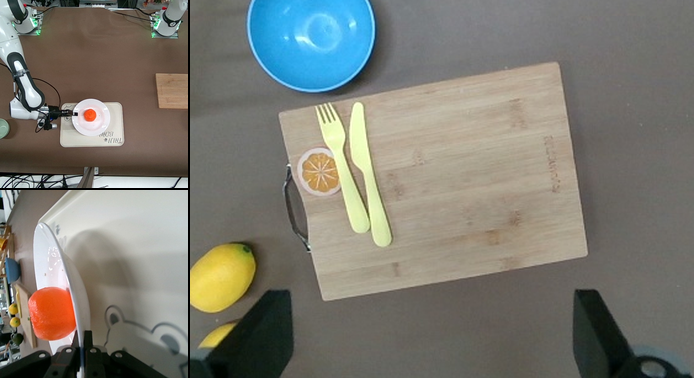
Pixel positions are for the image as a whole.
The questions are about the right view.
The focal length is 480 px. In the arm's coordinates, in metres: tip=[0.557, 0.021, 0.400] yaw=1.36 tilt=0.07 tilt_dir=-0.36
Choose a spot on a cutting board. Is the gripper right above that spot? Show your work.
Cutting board: at (443, 177)
Spot straight below the gripper: (458, 119)
Error right in the picture ~ -0.019 m
Error up in the picture ~ -0.069 m
Picture right, in the arm's axes = (cos(yaw), sin(yaw)) = (cos(1.36), sin(1.36)) = (0.209, 0.978)
Picture up, in the arm's axes = (-sin(yaw), cos(yaw)) = (-0.978, 0.209)
Move = error right * picture right + error up * picture up = -0.019 * (0.209, 0.978) + (-0.069) * (-0.978, 0.209) = (0.064, -0.033) m
Target = tip + move = (0.557, 0.021) + (0.064, -0.033) = (0.621, -0.012) m
Length of the move = sqrt(0.064**2 + (-0.033)**2) = 0.072 m
Lined up (within 0.02 m)? 0.072 >= 0.02, so no
